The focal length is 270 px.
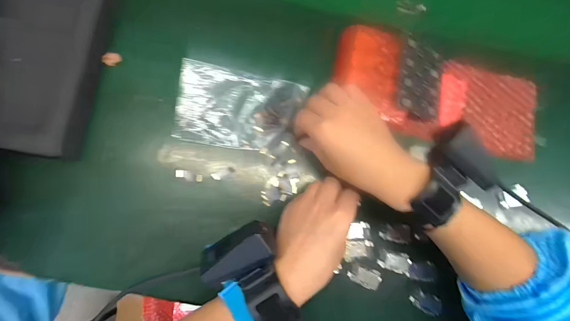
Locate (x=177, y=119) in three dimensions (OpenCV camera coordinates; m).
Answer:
(-0.128, -0.049, 0.328)

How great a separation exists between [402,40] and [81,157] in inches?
15.55

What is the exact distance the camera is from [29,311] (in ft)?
1.373

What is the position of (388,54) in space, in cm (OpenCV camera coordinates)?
(12.6, -12.9, 33.3)

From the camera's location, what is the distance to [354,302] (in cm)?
32.4

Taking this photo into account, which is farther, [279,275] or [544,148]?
[544,148]

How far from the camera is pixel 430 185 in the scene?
239 mm

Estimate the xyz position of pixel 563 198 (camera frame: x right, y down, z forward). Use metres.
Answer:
(0.739, 0.102, 0.726)

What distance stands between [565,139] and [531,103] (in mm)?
541

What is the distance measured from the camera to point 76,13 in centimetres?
30.4

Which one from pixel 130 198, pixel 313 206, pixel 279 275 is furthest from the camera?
pixel 130 198

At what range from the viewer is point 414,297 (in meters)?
0.328

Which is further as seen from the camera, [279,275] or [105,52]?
[105,52]

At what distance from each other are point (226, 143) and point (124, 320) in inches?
30.39

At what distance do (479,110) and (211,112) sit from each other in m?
0.348

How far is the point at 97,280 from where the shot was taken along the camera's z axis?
0.987 ft

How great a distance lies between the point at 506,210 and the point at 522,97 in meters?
0.152

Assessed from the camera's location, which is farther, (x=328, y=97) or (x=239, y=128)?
(x=239, y=128)

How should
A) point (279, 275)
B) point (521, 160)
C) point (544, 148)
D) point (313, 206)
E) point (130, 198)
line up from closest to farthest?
point (279, 275) < point (313, 206) < point (130, 198) < point (521, 160) < point (544, 148)

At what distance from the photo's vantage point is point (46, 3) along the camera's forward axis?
306mm

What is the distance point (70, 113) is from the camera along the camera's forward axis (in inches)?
11.85

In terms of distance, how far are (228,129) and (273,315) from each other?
20.7cm

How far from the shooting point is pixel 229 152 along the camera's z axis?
1.091ft
